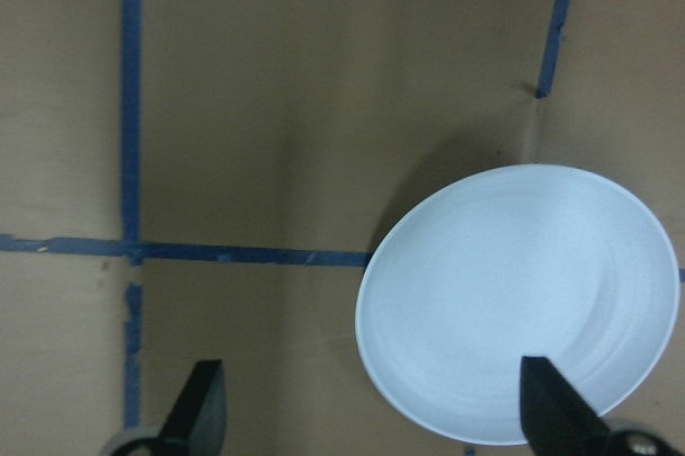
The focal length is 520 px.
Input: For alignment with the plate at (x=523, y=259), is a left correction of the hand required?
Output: no
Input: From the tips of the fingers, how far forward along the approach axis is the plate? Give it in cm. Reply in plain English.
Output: 19.5 centimetres forward.
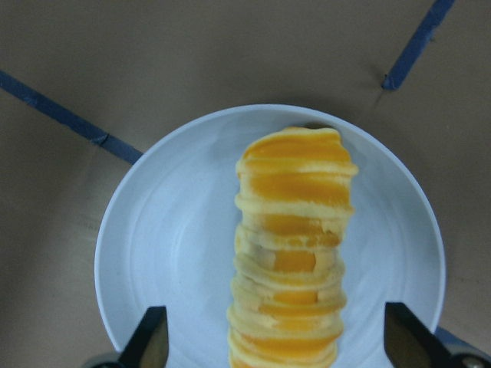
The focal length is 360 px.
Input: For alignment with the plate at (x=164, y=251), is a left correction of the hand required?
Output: yes
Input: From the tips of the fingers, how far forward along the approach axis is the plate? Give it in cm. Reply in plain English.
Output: 6.8 centimetres forward.
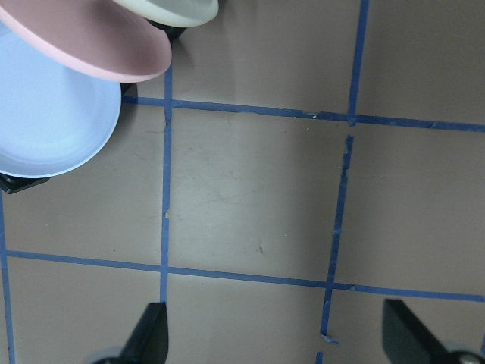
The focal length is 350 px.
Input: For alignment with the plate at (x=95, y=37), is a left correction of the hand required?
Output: yes
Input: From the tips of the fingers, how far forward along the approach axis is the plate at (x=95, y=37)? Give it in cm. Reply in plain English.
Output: 19.2 centimetres forward.
